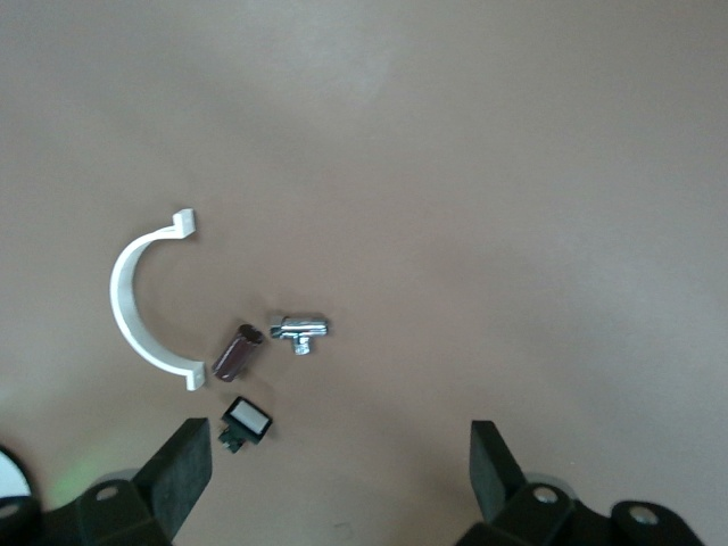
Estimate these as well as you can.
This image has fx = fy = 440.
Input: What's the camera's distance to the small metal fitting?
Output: Around 45.7 cm
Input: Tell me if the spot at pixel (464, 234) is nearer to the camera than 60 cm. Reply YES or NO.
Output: YES
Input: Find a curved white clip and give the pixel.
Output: (124, 300)
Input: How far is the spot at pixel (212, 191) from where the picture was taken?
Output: Around 45.0 cm
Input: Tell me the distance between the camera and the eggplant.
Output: Not in view
